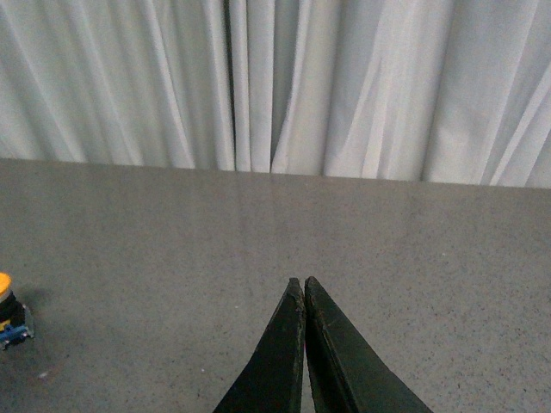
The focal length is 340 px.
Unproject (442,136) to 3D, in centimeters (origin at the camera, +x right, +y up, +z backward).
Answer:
(28.4, 12.7, -58.2)

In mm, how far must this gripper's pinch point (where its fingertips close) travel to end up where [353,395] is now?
43

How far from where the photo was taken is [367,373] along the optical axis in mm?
64

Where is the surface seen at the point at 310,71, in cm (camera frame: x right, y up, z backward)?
(5.7, 23.0, -56.6)

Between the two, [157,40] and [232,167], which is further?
[232,167]

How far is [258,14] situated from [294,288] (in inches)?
20.39

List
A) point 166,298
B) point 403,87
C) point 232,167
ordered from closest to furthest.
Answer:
point 166,298 → point 403,87 → point 232,167

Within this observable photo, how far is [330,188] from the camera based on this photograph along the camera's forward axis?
63.1 cm

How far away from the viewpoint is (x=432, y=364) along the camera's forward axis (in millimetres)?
320

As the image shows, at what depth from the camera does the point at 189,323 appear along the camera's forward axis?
0.368 metres

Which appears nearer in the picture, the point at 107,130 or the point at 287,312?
the point at 287,312

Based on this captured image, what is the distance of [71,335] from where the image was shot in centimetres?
35.8

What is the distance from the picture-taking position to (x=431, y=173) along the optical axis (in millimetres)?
629

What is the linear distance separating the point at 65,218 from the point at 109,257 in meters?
0.154

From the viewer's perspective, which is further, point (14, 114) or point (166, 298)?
point (14, 114)

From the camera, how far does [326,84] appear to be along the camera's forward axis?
0.579 m

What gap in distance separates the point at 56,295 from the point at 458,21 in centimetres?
65.2

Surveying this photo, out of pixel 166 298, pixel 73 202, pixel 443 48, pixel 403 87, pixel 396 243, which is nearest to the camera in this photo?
pixel 166 298

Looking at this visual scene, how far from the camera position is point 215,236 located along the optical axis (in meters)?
0.509

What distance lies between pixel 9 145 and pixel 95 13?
0.389m

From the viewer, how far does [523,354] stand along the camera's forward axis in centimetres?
32.8

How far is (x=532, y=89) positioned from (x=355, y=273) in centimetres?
38.2

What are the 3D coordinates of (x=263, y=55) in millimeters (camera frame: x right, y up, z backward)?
(-20, 243, -535)

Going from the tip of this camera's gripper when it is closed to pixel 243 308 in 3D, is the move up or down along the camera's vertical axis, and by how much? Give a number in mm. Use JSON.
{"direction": "down", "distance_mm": 88}

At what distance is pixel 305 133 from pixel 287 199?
134mm

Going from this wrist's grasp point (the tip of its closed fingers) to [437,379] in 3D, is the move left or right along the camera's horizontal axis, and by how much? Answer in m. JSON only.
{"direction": "right", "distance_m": 0.139}

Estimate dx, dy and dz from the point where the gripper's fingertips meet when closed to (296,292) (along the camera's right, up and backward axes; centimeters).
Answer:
(-0.2, 0.1, 1.1)
